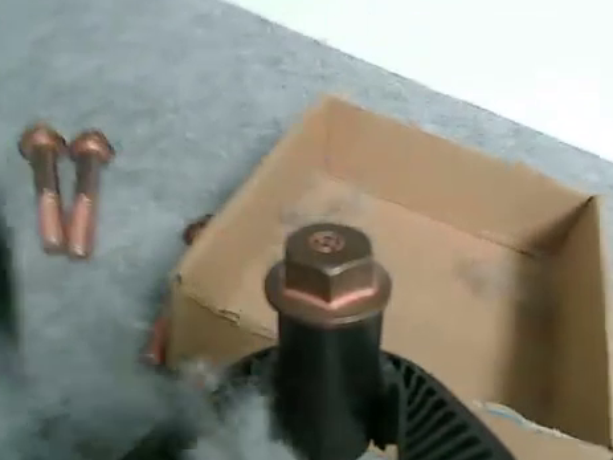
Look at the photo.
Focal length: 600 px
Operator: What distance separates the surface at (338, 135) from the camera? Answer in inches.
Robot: The surface at (338, 135) sits about 12.8 in away.
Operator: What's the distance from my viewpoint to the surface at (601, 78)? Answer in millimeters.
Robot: Roughly 408 mm.
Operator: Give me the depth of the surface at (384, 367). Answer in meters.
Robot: Somewhere near 0.113 m.
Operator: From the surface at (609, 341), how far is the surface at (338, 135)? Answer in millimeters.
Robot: Somewhere around 174 mm.
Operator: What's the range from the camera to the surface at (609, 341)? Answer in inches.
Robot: 8.5 in from the camera.
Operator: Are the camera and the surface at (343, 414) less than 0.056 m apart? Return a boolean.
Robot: False
